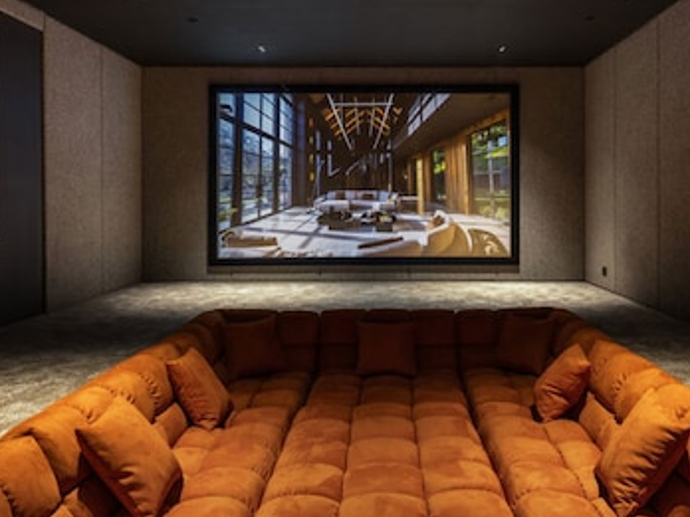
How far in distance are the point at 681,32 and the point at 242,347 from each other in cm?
551

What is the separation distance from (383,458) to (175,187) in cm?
756

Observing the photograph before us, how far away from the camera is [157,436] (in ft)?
6.99

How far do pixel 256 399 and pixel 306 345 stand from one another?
55cm

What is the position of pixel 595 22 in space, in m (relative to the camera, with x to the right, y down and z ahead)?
(2.86, -2.69, 6.66)

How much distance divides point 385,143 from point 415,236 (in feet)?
4.91

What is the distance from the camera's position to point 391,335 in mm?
3368

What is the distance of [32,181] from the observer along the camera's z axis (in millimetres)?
6415

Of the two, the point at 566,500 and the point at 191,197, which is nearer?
the point at 566,500

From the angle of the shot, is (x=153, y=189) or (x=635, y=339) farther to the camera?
(x=153, y=189)

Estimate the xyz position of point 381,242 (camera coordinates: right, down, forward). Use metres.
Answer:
(0.57, -0.26, 9.29)

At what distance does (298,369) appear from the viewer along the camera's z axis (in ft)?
11.2

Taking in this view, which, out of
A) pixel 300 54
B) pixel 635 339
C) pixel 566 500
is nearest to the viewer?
pixel 566 500

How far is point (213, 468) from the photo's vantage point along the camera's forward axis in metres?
2.27

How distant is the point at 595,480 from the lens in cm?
216

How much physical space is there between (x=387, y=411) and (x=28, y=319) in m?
4.88

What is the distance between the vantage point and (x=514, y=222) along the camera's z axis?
9.04m

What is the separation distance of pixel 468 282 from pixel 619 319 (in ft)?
9.13

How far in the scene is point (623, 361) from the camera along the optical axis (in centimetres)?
255

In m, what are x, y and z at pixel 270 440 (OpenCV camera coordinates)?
(-0.30, 0.73, 2.52)

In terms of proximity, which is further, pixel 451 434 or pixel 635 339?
pixel 635 339

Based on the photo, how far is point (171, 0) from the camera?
601 centimetres

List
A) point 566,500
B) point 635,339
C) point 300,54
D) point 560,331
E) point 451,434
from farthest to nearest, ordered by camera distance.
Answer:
point 300,54, point 635,339, point 560,331, point 451,434, point 566,500
